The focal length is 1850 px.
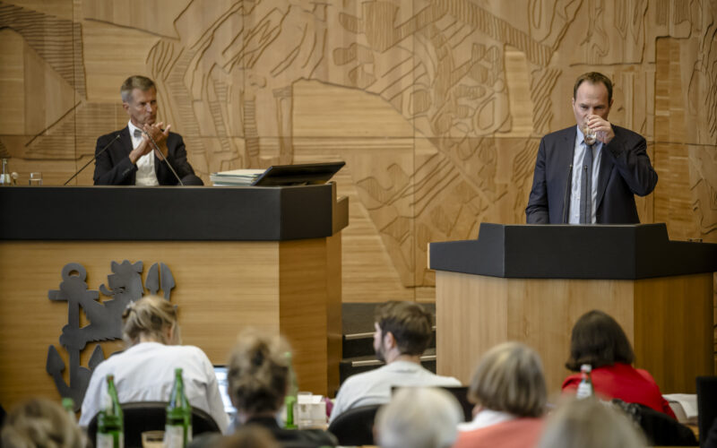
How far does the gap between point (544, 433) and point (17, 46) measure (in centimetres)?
1154

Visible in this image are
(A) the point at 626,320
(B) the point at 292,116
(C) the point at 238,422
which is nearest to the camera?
(C) the point at 238,422

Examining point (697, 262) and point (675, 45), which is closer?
point (697, 262)

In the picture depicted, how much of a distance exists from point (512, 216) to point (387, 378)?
9022mm

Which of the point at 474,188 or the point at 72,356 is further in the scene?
the point at 474,188

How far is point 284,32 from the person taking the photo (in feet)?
48.8

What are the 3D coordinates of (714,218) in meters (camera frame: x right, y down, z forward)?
(2.86, -0.05, 14.84)

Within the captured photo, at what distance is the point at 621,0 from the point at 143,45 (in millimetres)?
3921

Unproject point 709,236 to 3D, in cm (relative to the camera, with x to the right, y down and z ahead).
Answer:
(282, 10, 1489)

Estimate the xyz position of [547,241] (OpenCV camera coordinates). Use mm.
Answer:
(850, 79, 8336)

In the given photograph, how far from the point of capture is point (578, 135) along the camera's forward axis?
9664 mm

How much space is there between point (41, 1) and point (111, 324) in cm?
616

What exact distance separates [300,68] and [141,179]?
464 centimetres

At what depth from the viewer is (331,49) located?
14969 millimetres

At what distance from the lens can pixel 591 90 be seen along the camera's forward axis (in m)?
9.18

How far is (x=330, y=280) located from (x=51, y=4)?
219 inches

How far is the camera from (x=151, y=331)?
268 inches

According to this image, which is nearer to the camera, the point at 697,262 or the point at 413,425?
the point at 413,425

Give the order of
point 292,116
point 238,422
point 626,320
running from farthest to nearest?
point 292,116 > point 626,320 > point 238,422

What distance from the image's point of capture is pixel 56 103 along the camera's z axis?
578 inches

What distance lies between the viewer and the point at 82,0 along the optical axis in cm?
1470

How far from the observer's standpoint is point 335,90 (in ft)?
49.4

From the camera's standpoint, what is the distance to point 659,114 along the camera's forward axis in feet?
49.9
